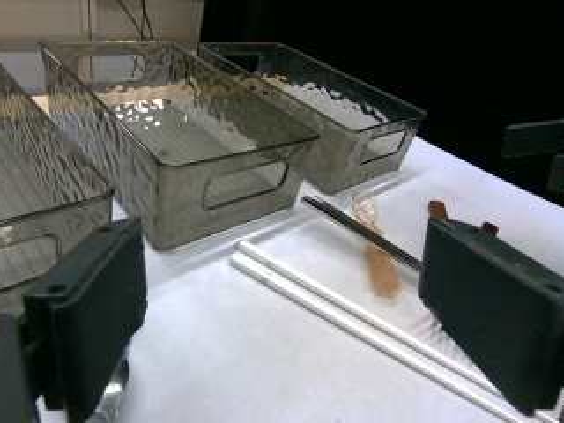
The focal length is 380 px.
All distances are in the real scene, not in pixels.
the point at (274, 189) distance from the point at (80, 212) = 6.8 in
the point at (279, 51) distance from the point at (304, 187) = 10.9 in
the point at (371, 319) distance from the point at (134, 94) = 15.1 in
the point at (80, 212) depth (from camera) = 7.6 in
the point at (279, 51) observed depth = 22.9 in
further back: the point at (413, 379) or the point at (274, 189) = the point at (274, 189)
